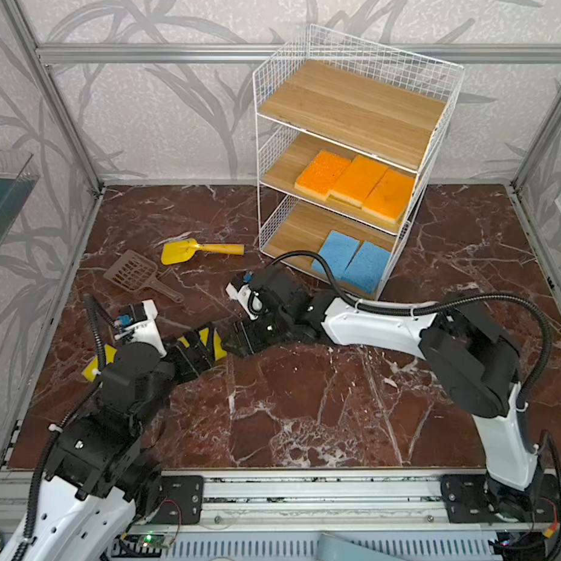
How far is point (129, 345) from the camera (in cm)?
58.5
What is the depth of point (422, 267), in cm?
106.7
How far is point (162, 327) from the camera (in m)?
0.968
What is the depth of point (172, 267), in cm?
106.3
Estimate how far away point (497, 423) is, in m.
0.558
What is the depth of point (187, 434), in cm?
82.6
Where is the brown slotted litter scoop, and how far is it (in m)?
(132, 270), 1.054 m
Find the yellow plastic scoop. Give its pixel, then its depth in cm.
(178, 250), 107.7 cm
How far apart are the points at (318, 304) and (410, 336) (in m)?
0.181
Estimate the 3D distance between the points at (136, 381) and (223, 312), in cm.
43.9
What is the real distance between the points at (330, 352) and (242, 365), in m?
0.185
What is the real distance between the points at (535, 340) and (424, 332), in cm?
57.2
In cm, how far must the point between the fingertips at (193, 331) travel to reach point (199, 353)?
9.8
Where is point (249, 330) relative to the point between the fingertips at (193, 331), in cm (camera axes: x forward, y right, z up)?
2.5, 9.5, -0.5
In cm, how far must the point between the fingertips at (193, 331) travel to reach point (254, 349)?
11.3
